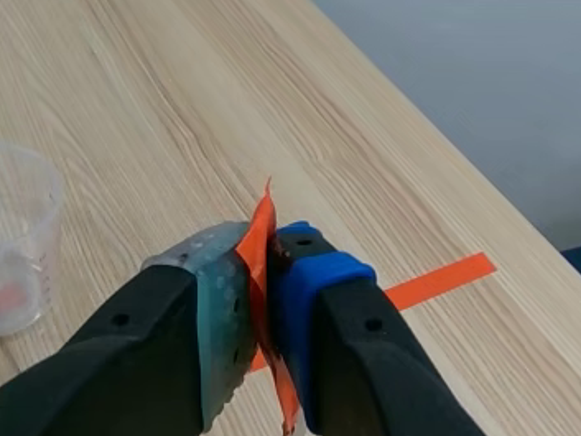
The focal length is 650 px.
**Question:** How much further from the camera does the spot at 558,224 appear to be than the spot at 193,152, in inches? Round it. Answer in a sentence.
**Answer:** Seen from the camera, the spot at 558,224 lies further off than the spot at 193,152 by about 26 in.

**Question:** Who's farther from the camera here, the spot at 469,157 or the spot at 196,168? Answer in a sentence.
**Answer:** Of the spot at 469,157 and the spot at 196,168, the camera is farther from the spot at 469,157.

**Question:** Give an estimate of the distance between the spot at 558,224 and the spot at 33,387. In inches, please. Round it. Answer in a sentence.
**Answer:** The spot at 558,224 and the spot at 33,387 are 48 in apart.

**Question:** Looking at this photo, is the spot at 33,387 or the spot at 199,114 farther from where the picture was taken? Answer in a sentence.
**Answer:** Of the two, the spot at 33,387 and the spot at 199,114, the farther is the spot at 199,114.

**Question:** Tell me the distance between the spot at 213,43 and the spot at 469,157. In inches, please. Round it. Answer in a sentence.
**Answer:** A string stretched from the spot at 213,43 to the spot at 469,157 would measure 23 in.

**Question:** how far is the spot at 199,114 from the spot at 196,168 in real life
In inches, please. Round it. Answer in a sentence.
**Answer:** The distance of the spot at 196,168 from the spot at 199,114 is about 3 in.

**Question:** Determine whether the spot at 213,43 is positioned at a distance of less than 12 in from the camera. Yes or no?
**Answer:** No.

